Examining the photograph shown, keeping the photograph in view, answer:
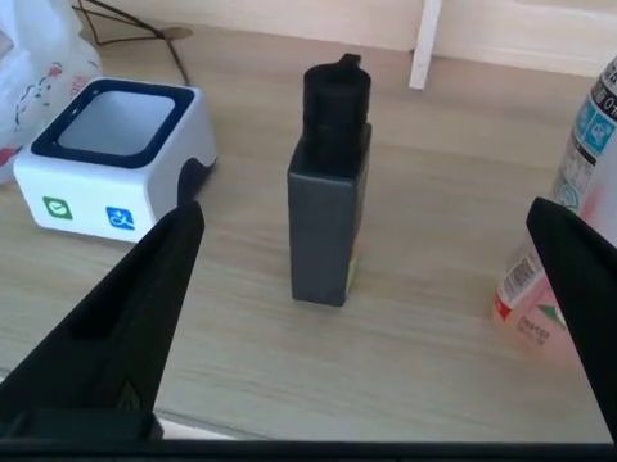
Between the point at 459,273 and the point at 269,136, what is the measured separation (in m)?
0.22

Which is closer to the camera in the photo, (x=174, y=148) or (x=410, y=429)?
(x=410, y=429)

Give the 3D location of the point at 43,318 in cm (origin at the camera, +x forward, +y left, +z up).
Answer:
(26.4, 16.2, -5.4)

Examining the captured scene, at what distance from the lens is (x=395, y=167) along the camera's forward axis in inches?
14.50

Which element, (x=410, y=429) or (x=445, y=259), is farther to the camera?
(x=445, y=259)

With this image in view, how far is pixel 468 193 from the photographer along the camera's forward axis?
13.49 inches

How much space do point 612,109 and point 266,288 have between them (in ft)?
0.69

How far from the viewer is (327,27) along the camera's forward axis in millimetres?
547

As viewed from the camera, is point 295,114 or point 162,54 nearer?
point 295,114

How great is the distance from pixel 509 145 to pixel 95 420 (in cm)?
41.4

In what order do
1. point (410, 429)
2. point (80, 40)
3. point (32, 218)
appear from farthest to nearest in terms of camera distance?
point (80, 40) > point (32, 218) > point (410, 429)

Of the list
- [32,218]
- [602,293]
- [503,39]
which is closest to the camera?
[602,293]

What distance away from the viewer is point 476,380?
23.1 cm

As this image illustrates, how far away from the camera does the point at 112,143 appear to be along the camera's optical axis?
0.959 ft

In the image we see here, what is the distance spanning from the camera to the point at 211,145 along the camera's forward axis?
352mm

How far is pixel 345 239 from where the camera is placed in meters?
0.21

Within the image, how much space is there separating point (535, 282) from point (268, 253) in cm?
17.3

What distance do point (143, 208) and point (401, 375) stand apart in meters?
0.19

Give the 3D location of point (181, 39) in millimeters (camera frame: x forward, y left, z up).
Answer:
(564, 169, 257)

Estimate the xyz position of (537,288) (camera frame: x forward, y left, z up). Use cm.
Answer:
(20.3, -11.7, -2.9)

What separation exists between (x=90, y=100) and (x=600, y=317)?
349 mm

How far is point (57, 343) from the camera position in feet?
0.24

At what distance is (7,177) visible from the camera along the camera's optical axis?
348mm
